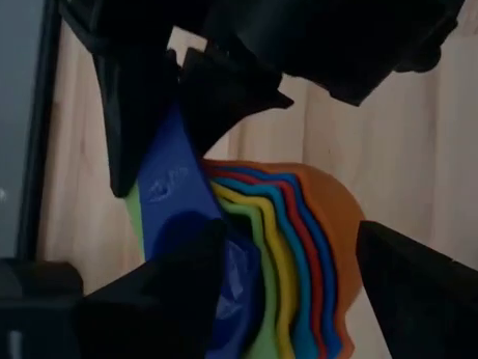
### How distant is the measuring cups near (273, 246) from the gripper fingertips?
1.1 cm.

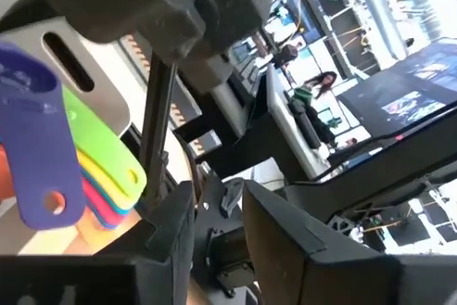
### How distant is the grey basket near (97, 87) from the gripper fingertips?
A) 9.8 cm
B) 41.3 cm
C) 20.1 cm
C

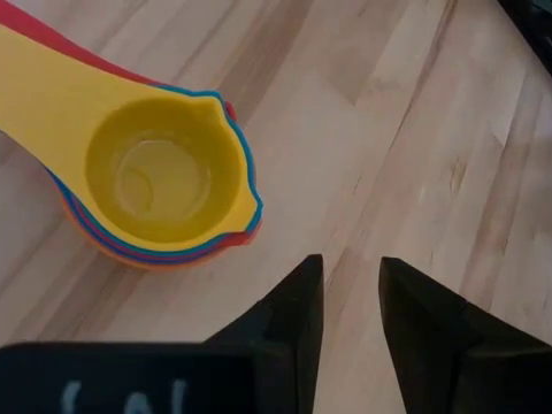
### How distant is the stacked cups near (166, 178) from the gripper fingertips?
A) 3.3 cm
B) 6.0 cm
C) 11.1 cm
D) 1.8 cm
C

